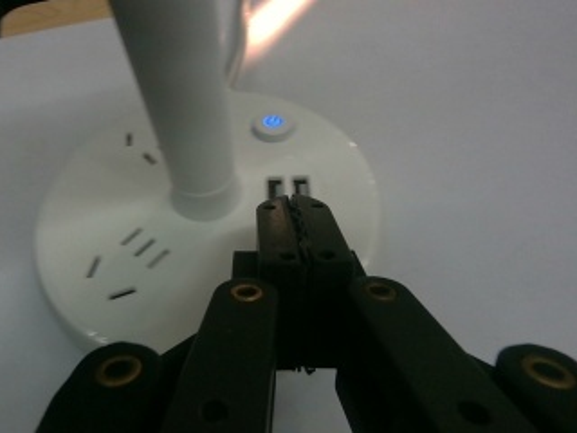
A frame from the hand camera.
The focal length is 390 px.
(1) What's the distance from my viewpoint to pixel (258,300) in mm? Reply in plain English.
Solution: Depth: 69 millimeters.
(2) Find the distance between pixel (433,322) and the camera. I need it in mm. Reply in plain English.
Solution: Looks like 66 millimeters.
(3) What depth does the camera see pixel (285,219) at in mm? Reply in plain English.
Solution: Around 95 millimeters.
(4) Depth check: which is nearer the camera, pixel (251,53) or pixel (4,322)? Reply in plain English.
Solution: Should be pixel (4,322).
